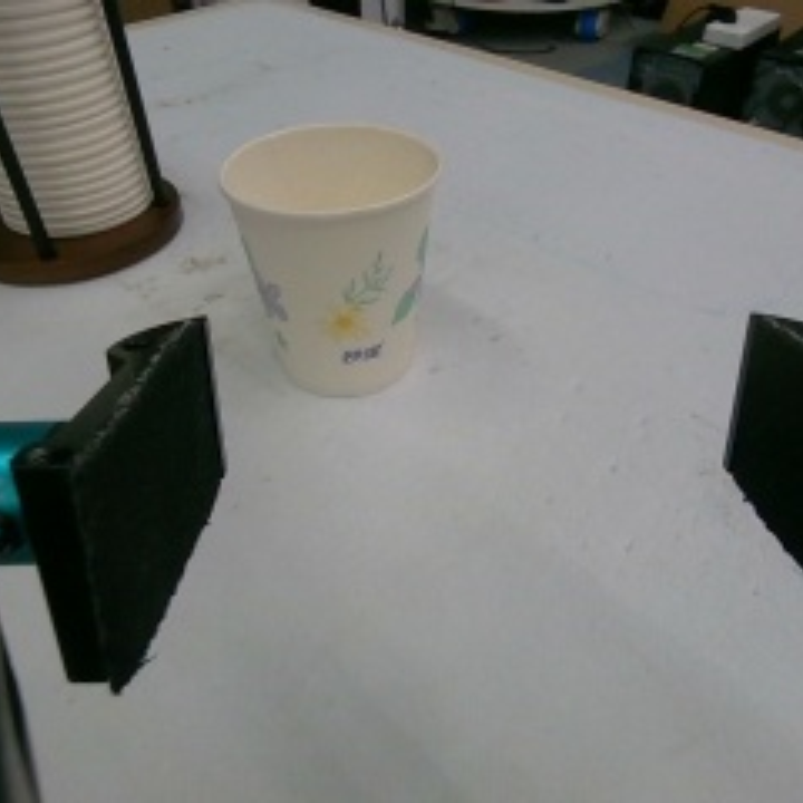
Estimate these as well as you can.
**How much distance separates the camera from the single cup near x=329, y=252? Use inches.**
9.0 in

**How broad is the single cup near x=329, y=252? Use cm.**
5.8 cm

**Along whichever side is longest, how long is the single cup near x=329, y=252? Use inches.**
3.9 in

